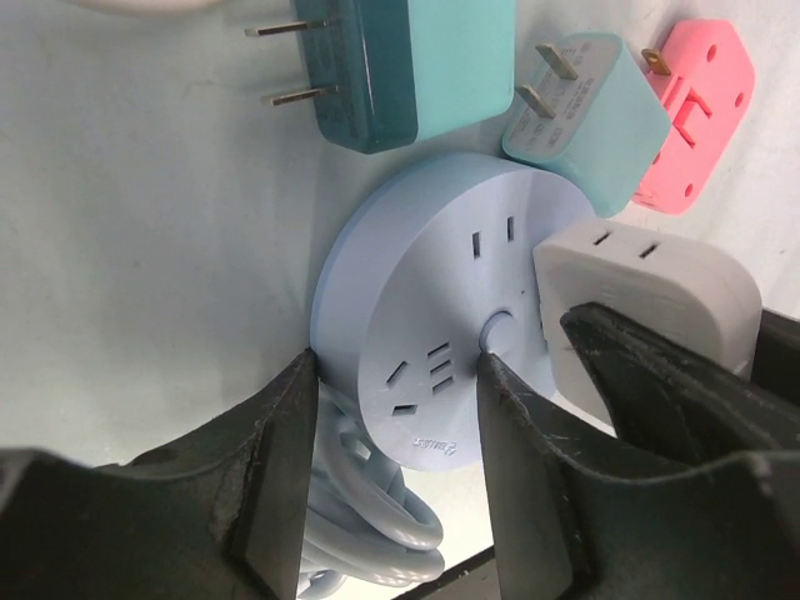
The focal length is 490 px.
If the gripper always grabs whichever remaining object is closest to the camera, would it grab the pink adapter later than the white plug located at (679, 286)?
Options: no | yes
yes
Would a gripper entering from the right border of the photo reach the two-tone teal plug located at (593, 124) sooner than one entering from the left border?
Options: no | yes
yes
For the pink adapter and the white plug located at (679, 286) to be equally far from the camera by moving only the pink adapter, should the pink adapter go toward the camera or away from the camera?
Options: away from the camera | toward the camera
toward the camera
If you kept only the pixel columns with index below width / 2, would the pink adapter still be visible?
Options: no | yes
no
